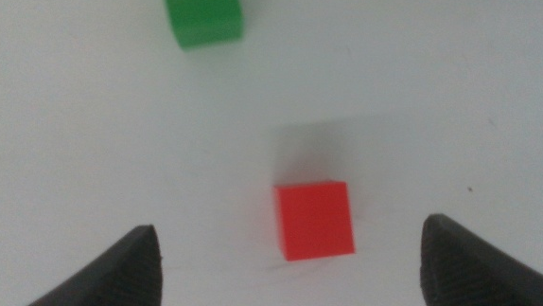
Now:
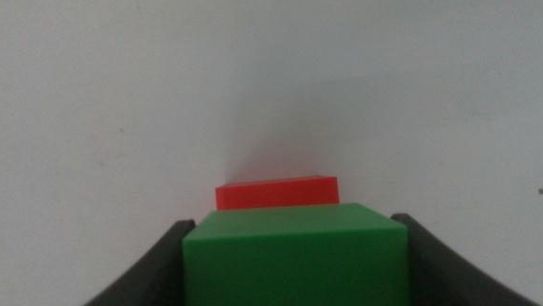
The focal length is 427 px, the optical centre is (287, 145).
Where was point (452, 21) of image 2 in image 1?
[425, 88]
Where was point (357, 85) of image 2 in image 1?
[364, 130]
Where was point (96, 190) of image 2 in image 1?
[200, 197]
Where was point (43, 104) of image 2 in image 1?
[165, 142]
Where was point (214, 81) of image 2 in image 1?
[274, 127]
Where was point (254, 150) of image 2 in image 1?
[300, 171]
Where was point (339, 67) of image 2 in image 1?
[353, 118]
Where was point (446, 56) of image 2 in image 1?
[420, 111]
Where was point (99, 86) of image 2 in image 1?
[201, 130]
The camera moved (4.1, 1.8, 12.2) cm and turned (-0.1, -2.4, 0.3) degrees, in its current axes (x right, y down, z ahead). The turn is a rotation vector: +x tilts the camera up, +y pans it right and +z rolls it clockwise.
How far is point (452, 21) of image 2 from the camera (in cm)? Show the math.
Same point in image 1: (425, 88)
Lens distortion: small
With the camera's turn undone = (425, 88) rotated by (0.1, 2.4, -0.3) degrees = (445, 86)
Shift in y = 86 − 21 = 65 px
Pixels from centre = 86 − 145 = -59 px
Depth = (focal length × move down − pixels from centre × move ahead) ÷ shift = (427 × 1.8 − (-59) × 12.2) ÷ 65 = (768.6 − (-719.8)) ÷ 65 = 1488.4 ÷ 65 = 22.9 cm
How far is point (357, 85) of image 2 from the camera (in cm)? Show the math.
Same point in image 1: (364, 130)
Lens distortion: small
With the camera's turn undone = (364, 130) rotated by (0.1, 2.4, -0.3) degrees = (383, 129)
Shift in y = 129 − 85 = 44 px
Pixels from centre = 129 − 145 = -16 px
Depth = (focal length × move down − pixels from centre × move ahead) ÷ shift = (427 × 1.8 − (-16) × 12.2) ÷ 44 = (768.6 − (-195.2)) ÷ 44 = 963.8 ÷ 44 = 21.9 cm
